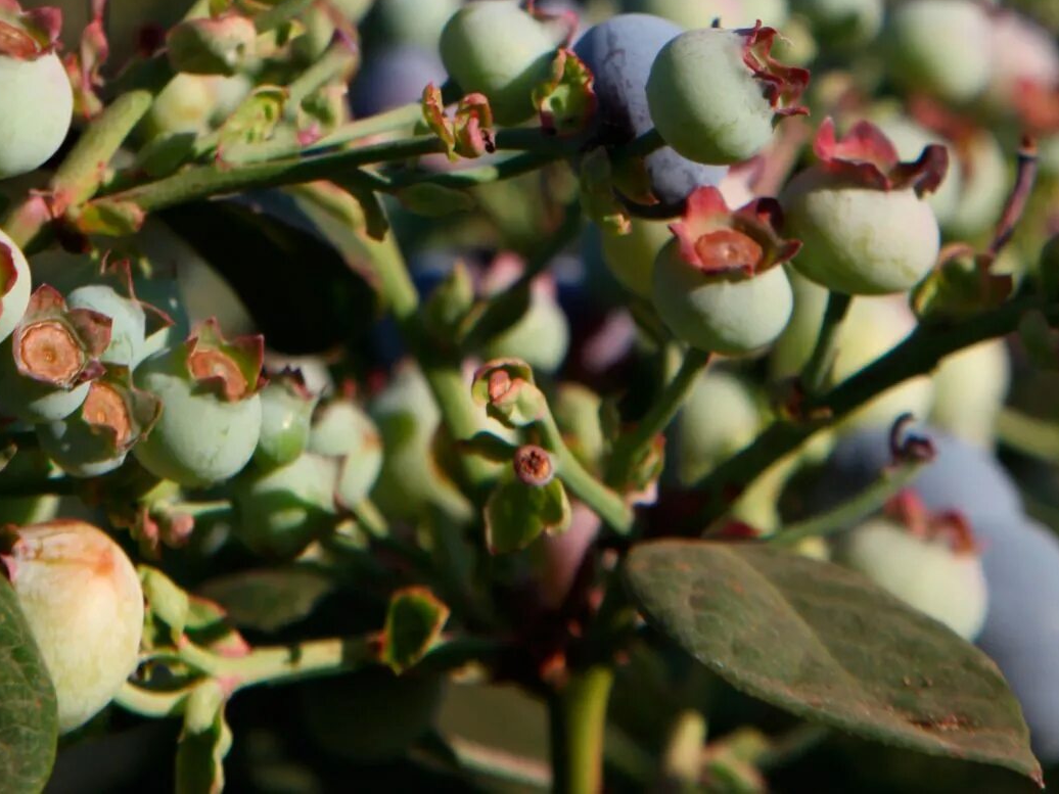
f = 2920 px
sensor-to-unripe green blueberry seen at x=77, y=610 distance - 167 mm
the unripe green blueberry seen at x=77, y=610 span - 11 mm
